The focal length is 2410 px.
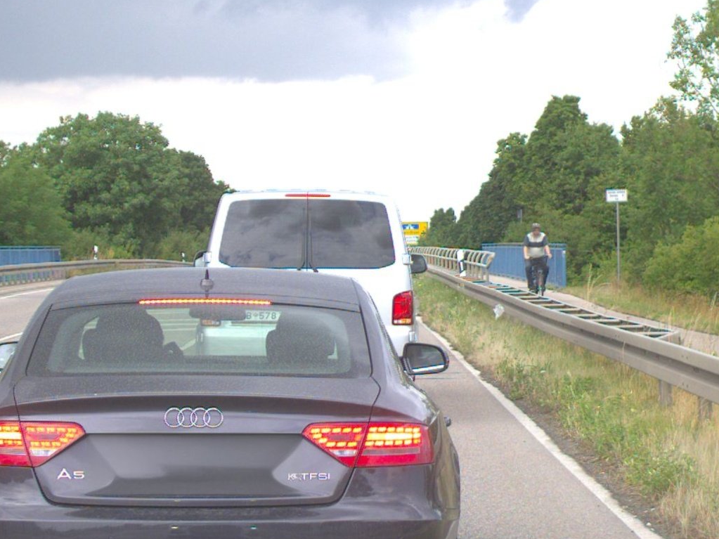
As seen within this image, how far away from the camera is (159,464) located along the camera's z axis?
306 inches

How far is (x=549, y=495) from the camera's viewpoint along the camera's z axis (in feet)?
47.4

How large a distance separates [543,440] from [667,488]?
15.7ft

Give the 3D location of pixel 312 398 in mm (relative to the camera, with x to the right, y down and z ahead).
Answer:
(-152, 412, 7755)

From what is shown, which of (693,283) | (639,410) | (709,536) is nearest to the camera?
(709,536)

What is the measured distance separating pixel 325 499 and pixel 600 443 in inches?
411

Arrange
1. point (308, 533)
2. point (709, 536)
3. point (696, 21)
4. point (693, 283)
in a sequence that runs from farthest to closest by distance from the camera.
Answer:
point (693, 283), point (696, 21), point (709, 536), point (308, 533)

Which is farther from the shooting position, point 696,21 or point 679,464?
point 696,21

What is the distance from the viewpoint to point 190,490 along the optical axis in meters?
7.71

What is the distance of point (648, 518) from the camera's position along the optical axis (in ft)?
43.3

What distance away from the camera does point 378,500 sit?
25.3 feet

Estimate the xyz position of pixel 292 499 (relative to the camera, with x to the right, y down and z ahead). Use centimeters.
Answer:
(-21, 73, 766)

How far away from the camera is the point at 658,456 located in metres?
14.8

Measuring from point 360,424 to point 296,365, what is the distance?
31 centimetres

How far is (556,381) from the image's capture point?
23276 mm

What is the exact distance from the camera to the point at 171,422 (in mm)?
7646

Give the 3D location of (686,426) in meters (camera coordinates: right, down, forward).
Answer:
(2.23, 1.07, 16.41)

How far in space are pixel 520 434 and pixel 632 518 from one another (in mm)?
5765

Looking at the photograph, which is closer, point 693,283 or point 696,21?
point 696,21

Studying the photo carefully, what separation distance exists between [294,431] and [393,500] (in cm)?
39

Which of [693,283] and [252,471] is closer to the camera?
[252,471]

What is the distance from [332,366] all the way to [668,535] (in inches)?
193

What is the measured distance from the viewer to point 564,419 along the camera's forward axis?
20457mm
